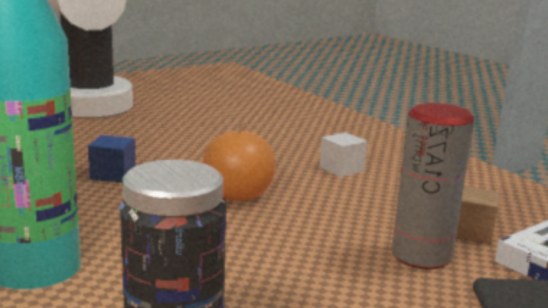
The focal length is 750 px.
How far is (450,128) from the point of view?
588 millimetres

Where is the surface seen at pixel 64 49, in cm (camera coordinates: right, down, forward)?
(-15.2, -7.5, 54.2)

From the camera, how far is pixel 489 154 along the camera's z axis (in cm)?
283.2

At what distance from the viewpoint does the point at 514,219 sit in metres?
0.74

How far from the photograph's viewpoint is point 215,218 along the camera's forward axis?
0.43 meters

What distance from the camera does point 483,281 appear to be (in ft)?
1.97

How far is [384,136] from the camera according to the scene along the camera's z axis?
0.99 metres

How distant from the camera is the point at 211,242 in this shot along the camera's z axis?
0.43 meters

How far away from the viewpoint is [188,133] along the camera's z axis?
3.150 feet

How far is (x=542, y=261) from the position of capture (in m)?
0.61
